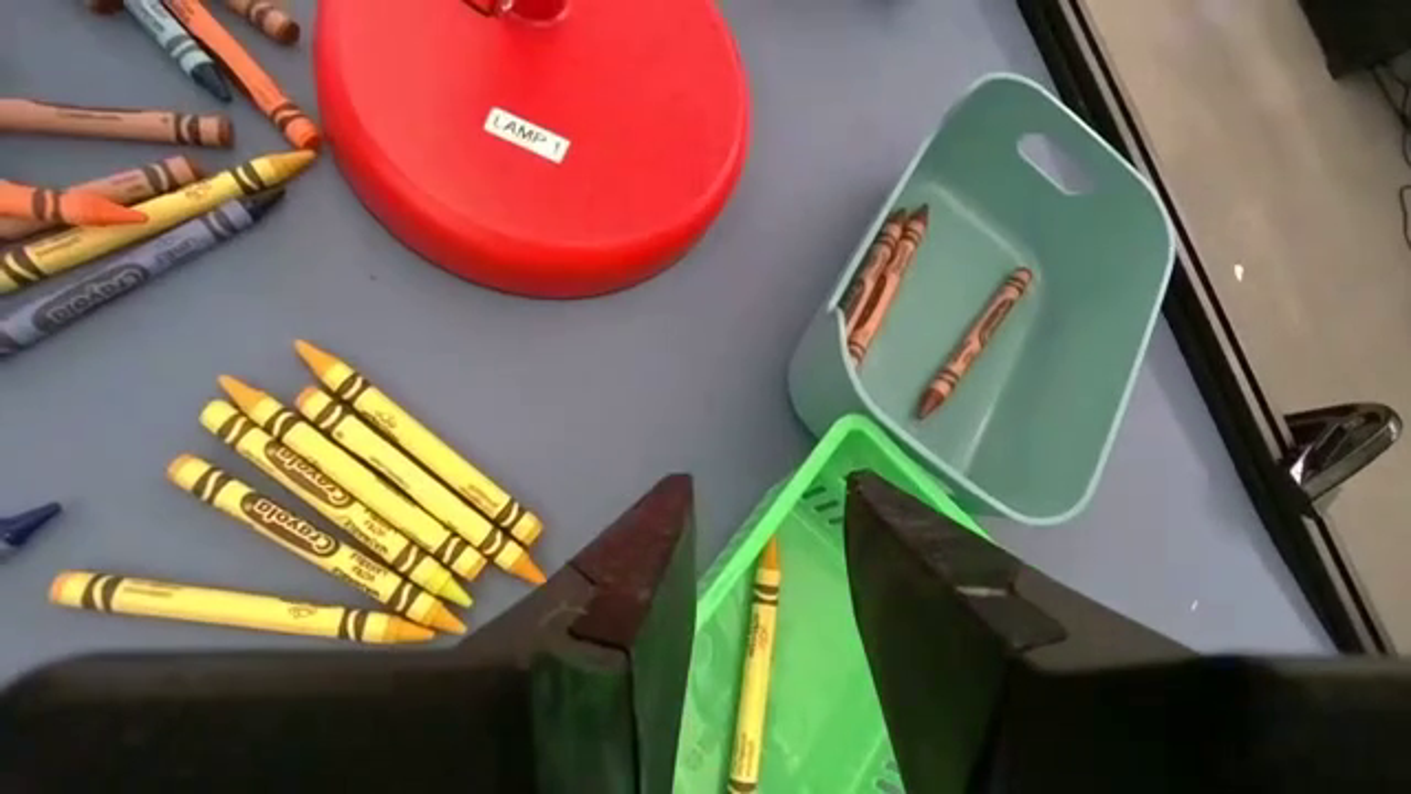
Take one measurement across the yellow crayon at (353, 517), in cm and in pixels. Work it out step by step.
True size ~ 9.2 cm
Edges: (208, 408), (471, 605)
Apparent size = sqrt((471 - 208)**2 + (605 - 408)**2) = 329 px
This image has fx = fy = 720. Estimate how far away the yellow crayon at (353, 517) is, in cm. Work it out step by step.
Depth = focal length * true size / apparent size = 720 * 9.2 / 329 = 20.1 cm
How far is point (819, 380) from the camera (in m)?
0.235
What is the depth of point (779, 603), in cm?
24.9
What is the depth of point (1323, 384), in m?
1.741
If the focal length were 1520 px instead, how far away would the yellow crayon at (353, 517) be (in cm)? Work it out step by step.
Depth = focal length * true size / apparent size = 1520 * 9.2 / 329 = 42.5 cm
